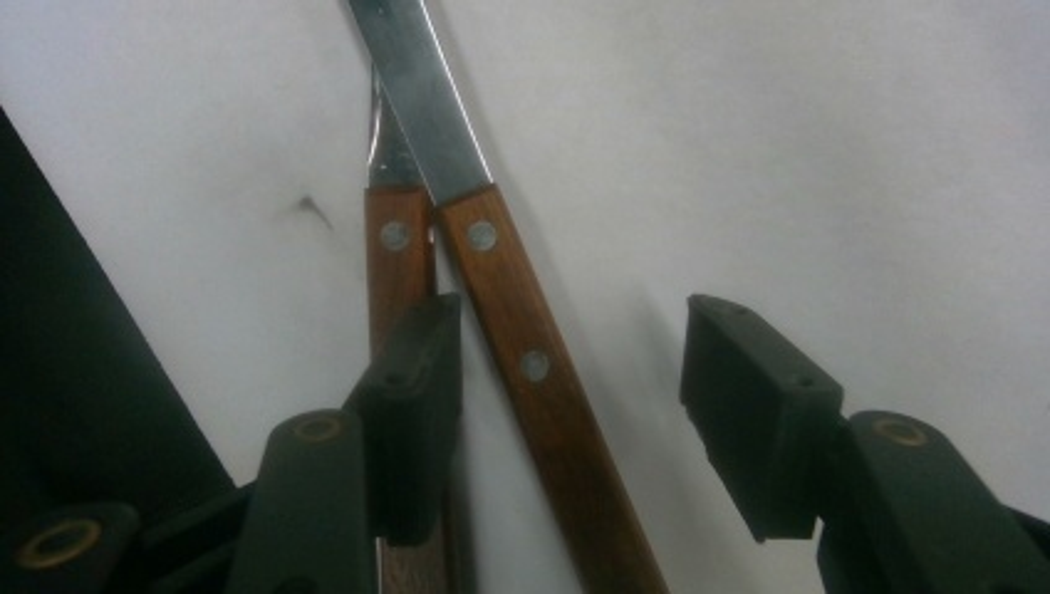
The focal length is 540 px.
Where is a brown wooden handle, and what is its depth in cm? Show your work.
Pixel: (588, 501)
Edges: (517, 413), (581, 386)
Size in the image = √((581 - 517)² + (413 - 386)²) = 69 px
True size ≈ 1.4 cm
Distance = focal length × true size / size in the image = 540 × 1.4 / 69 = 11.0 cm
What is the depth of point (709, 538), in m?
0.120
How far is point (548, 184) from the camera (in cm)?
12.0
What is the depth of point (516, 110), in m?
0.120
